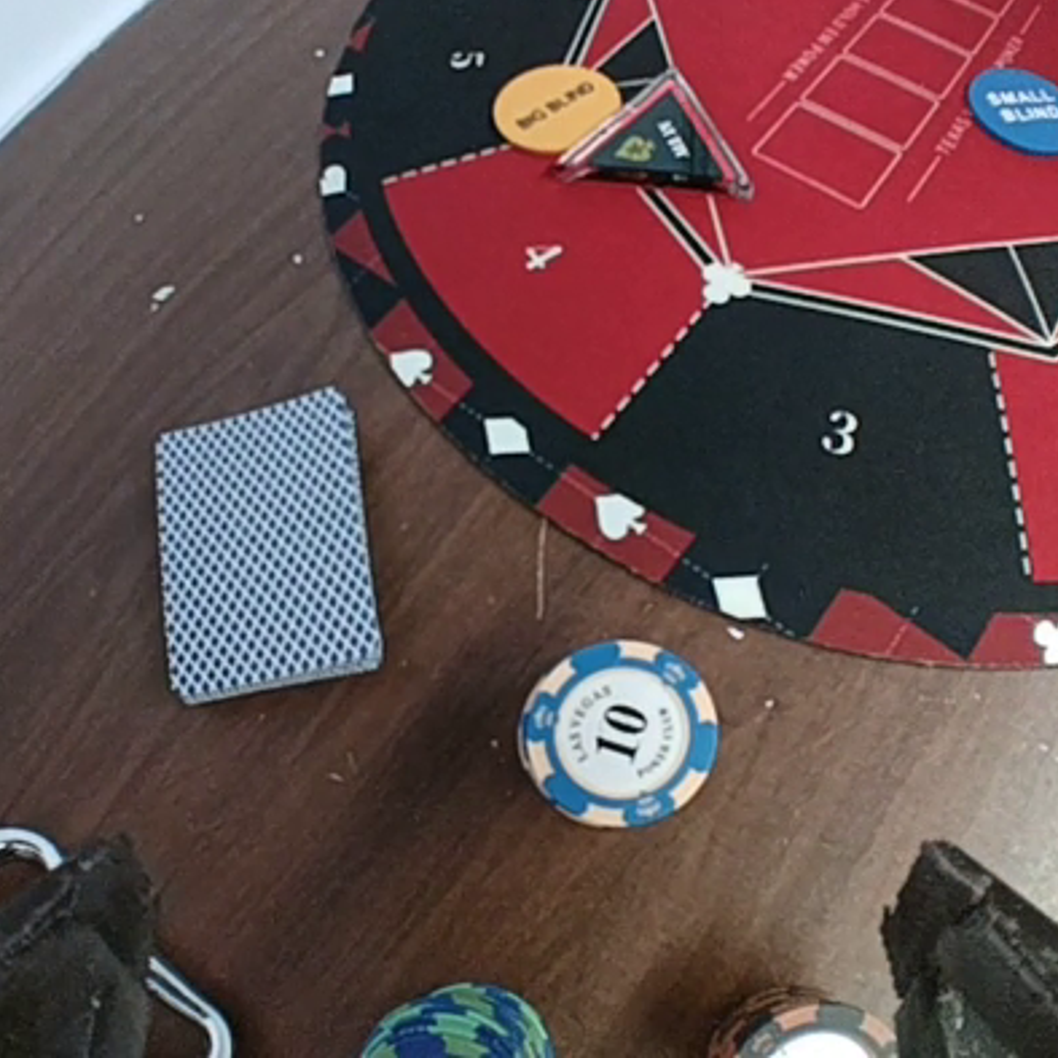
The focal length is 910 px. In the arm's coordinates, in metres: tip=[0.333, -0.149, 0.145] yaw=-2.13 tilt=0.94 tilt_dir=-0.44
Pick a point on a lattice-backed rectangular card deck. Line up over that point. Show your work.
Lattice-backed rectangular card deck: pixel (261, 519)
Spot straight below the gripper: (603, 902)
Offset right in the picture ≈ -0.095 m
Offset up in the picture ≈ 0.105 m
Picture right, in the arm's axes = (cos(yaw), sin(yaw)) = (cos(-2.13), sin(-2.13)) = (-0.531, -0.848)
Picture up, in the arm's axes = (-sin(yaw), cos(yaw)) = (0.848, -0.531)
Move = offset right × picture right + offset up × picture up = -0.095 × (-0.531, -0.848) + 0.105 × (0.848, -0.531) = (0.139, 0.025) m
Goal = tip + move = (0.333, -0.149) + (0.139, 0.025) = (0.472, -0.124) m
Length of the move = √(0.139² + 0.025²) = 0.141 m
Lined up already (within 0.02 m)? 0.141 ≥ 0.02, so no
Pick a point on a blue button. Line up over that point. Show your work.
Blue button: pixel (1019, 106)
Spot straight below the gripper: (603, 902)
Offset right in the picture ≈ 0.181 m
Offset up in the picture ≈ 0.267 m
Picture right, in the arm's axes = (cos(yaw), sin(yaw)) = (cos(-2.13), sin(-2.13)) = (-0.531, -0.848)
Picture up, in the arm's axes = (-sin(yaw), cos(yaw)) = (0.848, -0.531)
Move = offset right × picture right + offset up × picture up = 0.181 × (-0.531, -0.848) + 0.267 × (0.848, -0.531) = (0.130, -0.295) m
Goal = tip + move = (0.333, -0.149) + (0.130, -0.295) = (0.463, -0.444) m
Length of the move = √(0.130² + (-0.295)²) = 0.322 m
Lined up already (within 0.02 m)? 0.322 ≥ 0.02, so no
